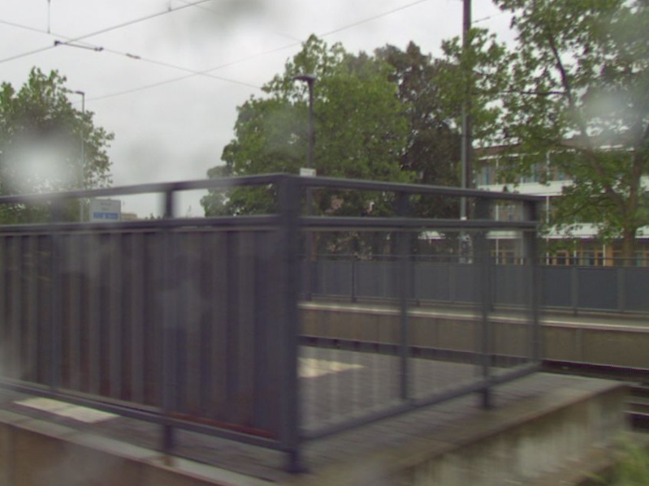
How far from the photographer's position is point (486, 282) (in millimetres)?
15133

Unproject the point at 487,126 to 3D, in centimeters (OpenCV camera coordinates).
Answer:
(605, -432, 3237)

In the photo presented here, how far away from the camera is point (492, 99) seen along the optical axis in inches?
1153

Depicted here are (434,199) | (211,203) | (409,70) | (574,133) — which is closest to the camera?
(574,133)

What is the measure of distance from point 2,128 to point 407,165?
25580 millimetres

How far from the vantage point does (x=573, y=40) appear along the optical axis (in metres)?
28.0

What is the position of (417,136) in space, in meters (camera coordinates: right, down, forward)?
(4.19, -4.84, 39.06)

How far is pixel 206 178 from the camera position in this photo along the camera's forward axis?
45.5 metres

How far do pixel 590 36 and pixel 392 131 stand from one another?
28.2 feet

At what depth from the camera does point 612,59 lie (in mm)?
30987

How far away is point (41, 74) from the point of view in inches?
1916

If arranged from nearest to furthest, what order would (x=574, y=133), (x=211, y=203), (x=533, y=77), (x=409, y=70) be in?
(x=533, y=77), (x=574, y=133), (x=409, y=70), (x=211, y=203)

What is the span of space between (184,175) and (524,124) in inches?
1112

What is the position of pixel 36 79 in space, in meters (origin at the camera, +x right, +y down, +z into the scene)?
(-17.62, -9.81, 47.44)

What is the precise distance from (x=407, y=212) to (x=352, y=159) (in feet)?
13.0

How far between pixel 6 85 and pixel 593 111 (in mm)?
34331

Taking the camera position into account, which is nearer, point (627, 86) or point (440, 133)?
point (627, 86)

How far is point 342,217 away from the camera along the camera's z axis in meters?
47.1

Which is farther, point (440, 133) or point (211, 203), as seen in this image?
point (211, 203)

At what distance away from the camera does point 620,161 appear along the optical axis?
1104 inches

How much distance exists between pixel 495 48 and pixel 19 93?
96.2 feet

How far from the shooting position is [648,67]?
2919cm
